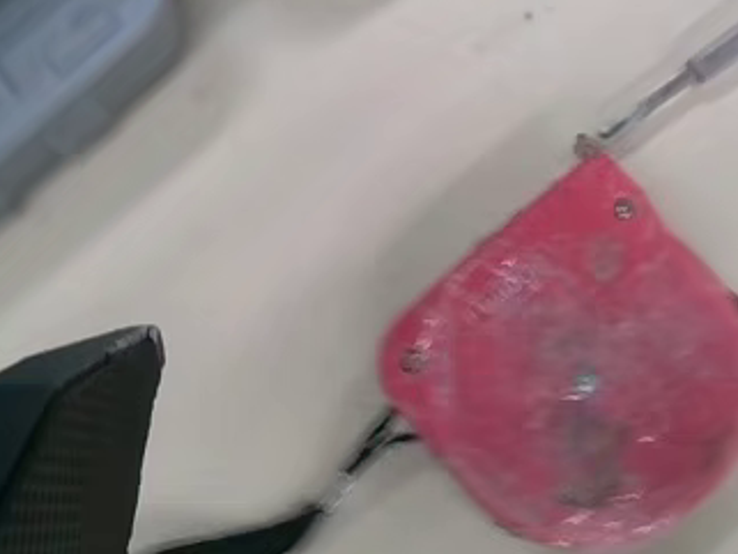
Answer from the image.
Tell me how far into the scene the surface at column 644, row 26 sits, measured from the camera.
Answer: approx. 17.8 centimetres
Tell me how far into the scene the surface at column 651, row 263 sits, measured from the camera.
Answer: approx. 15.4 centimetres
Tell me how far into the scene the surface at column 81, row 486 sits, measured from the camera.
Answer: approx. 7.8 centimetres
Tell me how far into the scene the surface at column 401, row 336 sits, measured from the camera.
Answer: approx. 15.9 centimetres
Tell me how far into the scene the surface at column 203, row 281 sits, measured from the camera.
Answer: approx. 17.6 centimetres
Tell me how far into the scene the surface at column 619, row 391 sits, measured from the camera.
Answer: approx. 15.0 centimetres
